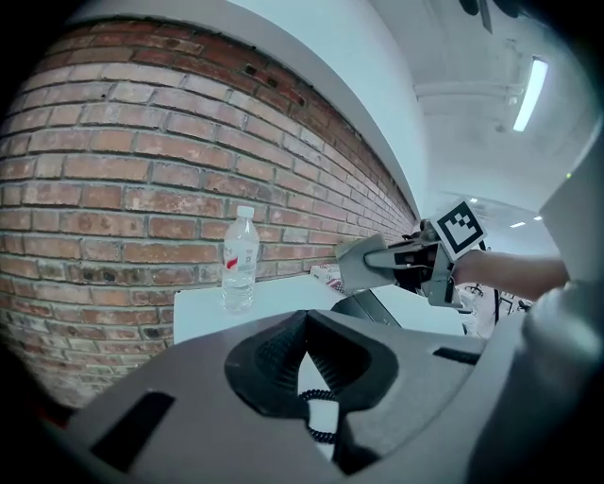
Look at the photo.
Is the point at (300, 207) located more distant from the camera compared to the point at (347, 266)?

yes

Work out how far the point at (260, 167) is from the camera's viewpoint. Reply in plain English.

From the viewpoint of this photo, the point at (260, 167) is 36.4cm away.

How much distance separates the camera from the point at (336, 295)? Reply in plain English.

The distance from the camera to the point at (336, 295) comes out to 46.1cm.

